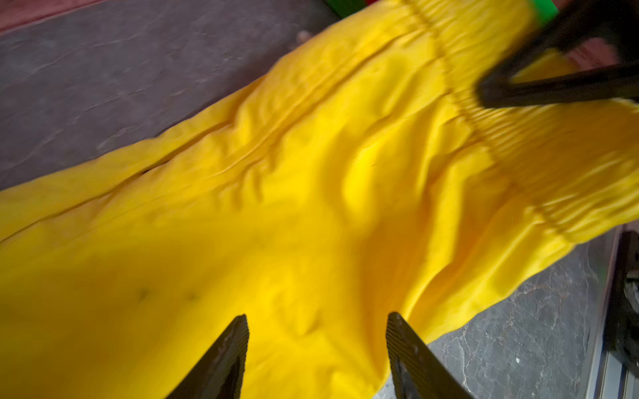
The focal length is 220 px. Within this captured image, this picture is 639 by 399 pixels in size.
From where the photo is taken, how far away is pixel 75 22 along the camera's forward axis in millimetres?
262

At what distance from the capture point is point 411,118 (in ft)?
0.524

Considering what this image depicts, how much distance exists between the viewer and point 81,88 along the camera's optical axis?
23.9 cm

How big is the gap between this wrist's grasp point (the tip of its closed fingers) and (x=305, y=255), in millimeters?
116

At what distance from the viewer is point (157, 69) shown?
266 mm

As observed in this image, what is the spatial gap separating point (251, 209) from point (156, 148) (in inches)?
4.62

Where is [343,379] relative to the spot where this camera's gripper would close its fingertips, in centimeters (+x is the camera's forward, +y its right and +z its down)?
(10.4, 2.4, 9.9)

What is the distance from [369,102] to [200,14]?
0.984 ft

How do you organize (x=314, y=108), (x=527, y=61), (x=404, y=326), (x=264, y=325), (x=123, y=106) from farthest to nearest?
(x=123, y=106) → (x=264, y=325) → (x=314, y=108) → (x=527, y=61) → (x=404, y=326)

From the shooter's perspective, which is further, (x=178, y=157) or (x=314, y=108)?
(x=178, y=157)

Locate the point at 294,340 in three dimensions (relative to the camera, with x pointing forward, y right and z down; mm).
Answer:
(203, -21, 121)

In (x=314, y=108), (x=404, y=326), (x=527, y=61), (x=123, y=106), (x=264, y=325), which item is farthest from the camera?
(x=123, y=106)

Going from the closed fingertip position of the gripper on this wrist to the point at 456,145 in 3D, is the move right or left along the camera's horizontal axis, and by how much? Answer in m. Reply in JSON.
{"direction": "right", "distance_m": 0.093}

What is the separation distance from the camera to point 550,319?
278 millimetres

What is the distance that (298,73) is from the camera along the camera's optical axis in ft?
0.551

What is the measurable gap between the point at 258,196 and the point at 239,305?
91 mm

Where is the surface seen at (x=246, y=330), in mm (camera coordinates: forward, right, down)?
(91, -29, 50)

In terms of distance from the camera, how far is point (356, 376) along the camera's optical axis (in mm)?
199

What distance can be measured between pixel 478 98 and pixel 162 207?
25.8 centimetres

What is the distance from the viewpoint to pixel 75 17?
0.864 feet

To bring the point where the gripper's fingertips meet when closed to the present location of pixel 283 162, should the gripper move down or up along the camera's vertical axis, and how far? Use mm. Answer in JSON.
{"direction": "up", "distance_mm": 79}

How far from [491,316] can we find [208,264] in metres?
0.315

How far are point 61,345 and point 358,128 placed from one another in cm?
27.9

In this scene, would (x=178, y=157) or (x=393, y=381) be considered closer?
(x=393, y=381)

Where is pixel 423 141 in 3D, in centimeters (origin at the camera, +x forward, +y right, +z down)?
(15.6, 7.4, -3.7)

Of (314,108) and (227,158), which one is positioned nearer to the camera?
(314,108)

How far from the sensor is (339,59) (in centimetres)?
16.3
